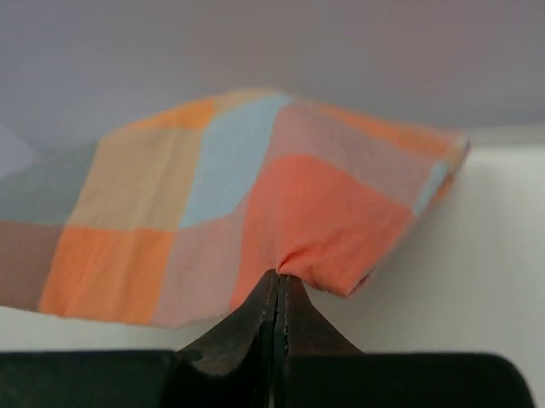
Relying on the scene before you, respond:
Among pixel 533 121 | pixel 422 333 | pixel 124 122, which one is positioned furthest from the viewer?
pixel 124 122

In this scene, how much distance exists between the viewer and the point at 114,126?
703 mm

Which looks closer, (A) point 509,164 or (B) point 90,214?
(B) point 90,214

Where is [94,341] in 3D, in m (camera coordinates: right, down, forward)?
(-0.252, 0.196, 0.590)

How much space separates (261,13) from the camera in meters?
0.450

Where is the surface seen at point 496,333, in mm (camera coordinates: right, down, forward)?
(221, 128, 389)

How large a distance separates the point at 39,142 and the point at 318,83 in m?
0.588

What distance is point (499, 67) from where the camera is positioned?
1.379 ft

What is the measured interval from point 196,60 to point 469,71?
321 mm

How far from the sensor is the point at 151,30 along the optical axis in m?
0.514

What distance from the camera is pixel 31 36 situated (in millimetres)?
576

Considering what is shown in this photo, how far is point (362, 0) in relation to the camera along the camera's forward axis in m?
0.407

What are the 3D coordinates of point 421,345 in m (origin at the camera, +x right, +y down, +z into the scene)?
(0.153, 0.146, 0.410)

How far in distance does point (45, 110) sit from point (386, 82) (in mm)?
563

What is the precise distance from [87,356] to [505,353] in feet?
1.431

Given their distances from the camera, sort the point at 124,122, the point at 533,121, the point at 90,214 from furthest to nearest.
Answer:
the point at 124,122 → the point at 533,121 → the point at 90,214

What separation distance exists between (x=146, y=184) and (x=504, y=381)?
331mm

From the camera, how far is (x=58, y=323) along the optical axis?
63.7 cm

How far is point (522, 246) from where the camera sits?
43.0 cm

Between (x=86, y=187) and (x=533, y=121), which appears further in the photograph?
(x=533, y=121)

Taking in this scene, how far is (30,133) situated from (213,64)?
0.459 meters

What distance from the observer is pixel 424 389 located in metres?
0.031

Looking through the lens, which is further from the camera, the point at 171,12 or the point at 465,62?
the point at 171,12
